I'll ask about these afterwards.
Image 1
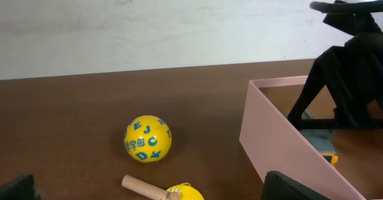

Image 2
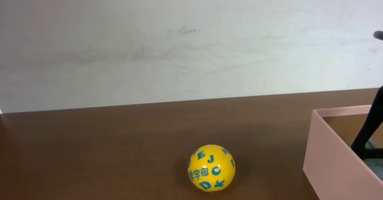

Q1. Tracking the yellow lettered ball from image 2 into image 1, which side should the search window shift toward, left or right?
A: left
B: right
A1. A

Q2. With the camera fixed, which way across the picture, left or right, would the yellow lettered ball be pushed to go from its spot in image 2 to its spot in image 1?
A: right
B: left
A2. B

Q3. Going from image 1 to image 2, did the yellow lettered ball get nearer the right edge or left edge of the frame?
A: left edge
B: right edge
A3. B

